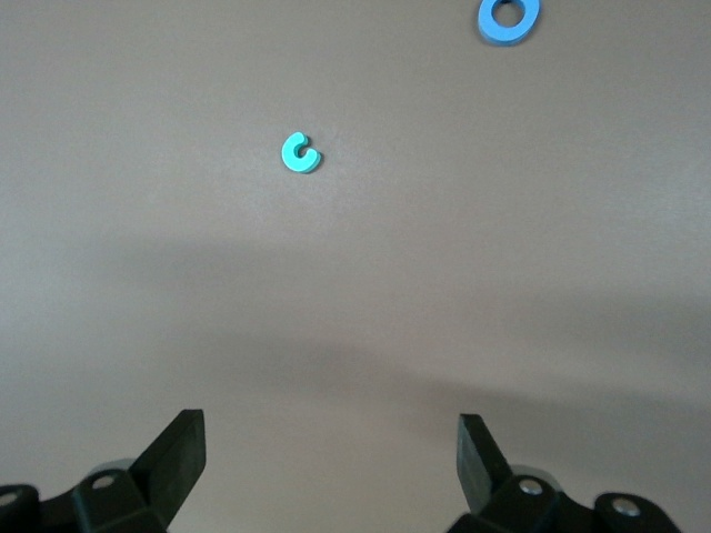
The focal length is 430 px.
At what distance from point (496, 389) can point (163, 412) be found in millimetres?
249

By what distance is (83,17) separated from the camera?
12.74 inches

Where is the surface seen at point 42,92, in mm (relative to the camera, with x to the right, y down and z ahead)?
(-251, -142, 339)

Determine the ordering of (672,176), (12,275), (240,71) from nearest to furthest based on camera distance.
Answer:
(672,176) → (240,71) → (12,275)

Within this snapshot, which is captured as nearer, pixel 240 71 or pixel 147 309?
pixel 240 71

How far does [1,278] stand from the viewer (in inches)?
14.35

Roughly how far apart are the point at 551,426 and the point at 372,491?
126 mm

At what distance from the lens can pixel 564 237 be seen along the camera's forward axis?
0.251 metres

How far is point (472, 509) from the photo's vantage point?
0.418 feet

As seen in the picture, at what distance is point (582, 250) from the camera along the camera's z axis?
0.249 meters

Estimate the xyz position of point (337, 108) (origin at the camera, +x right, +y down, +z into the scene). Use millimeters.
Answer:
(-14, -106, 280)

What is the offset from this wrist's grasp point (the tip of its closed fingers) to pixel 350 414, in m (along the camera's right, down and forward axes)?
(0.005, 0.036, 0.129)

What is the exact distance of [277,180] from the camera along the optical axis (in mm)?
295

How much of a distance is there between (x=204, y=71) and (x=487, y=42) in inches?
7.53

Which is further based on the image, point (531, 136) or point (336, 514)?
point (336, 514)

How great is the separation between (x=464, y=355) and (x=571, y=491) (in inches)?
4.08

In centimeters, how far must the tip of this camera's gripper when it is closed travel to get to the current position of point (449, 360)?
12.9

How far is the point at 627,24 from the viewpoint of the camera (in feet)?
0.772

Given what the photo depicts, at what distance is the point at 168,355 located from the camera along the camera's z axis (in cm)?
32.8

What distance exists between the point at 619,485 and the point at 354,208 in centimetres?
23.3

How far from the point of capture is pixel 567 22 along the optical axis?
243 millimetres

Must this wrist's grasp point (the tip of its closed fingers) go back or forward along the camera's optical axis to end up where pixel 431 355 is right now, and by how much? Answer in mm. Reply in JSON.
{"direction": "forward", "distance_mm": 112}

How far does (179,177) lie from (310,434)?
0.684 ft

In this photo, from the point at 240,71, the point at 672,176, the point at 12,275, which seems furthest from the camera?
the point at 12,275

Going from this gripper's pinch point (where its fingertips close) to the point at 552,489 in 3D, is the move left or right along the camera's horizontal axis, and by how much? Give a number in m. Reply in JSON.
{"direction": "right", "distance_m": 0.058}

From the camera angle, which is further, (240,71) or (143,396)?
(143,396)

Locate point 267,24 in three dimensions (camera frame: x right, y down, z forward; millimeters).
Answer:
(-62, -166, 288)
